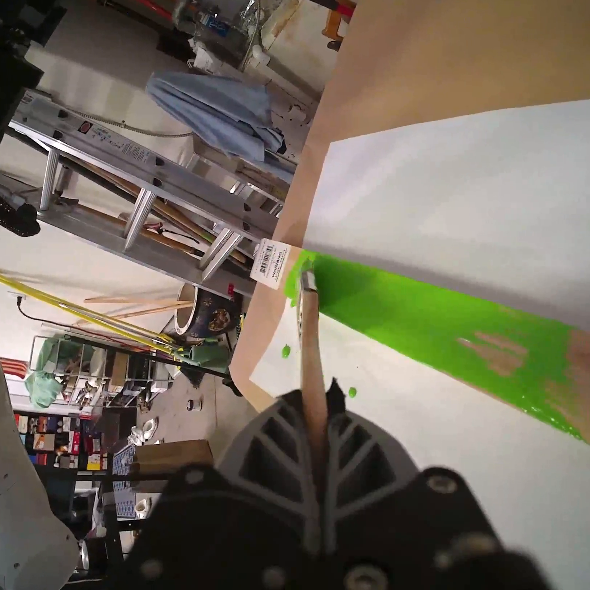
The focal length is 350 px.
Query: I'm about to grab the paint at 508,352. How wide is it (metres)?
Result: 0.037 meters.
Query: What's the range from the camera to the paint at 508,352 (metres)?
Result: 0.139 meters.
